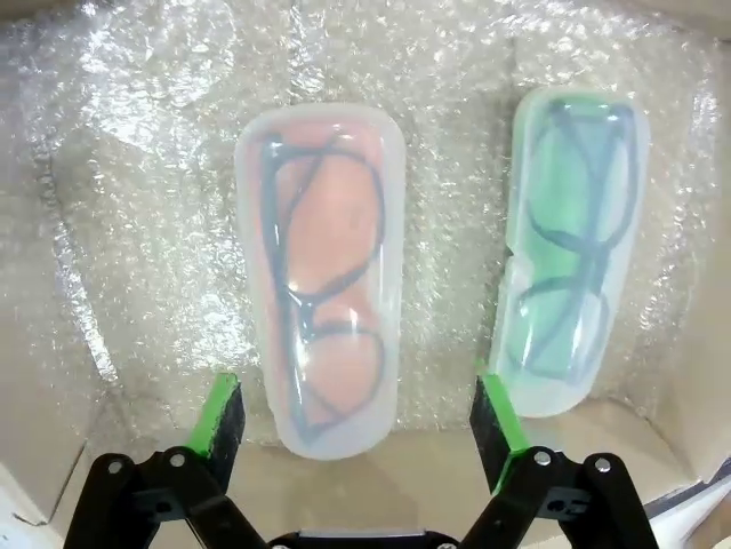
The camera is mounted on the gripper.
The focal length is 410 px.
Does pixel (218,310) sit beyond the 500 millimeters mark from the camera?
no
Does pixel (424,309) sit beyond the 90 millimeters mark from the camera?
yes
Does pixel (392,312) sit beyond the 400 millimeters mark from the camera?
no
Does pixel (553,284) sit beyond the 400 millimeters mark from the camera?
no
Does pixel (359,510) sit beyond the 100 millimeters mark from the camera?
yes
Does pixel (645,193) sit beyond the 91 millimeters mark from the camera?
yes
